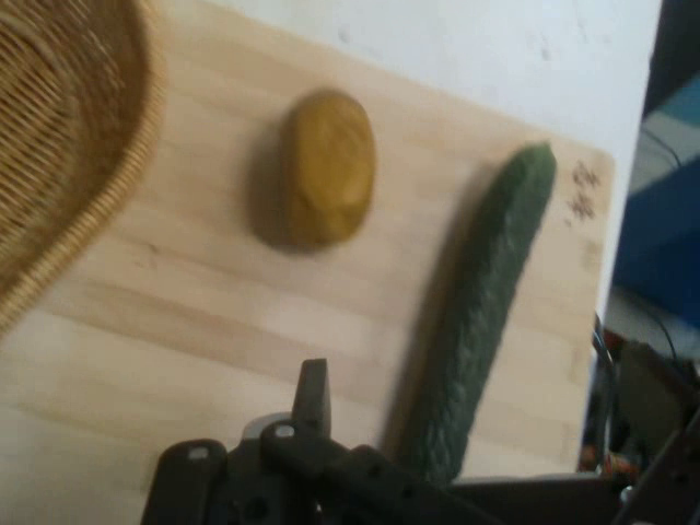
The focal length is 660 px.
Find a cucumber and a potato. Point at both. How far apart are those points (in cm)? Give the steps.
Cucumber: at (476, 318), depth ≈ 35.0 cm
Potato: at (325, 166), depth ≈ 33.4 cm
Offset across the image ≈ 11.1 cm
Depth offset = 35.0 − 33.4 = 1.6 cm
Total distance = √(offset across the image² + depth offset²) = √(11.1² + 1.6²) = 11.2 cm
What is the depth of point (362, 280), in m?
0.375
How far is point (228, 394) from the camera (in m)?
0.340
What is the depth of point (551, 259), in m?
0.411
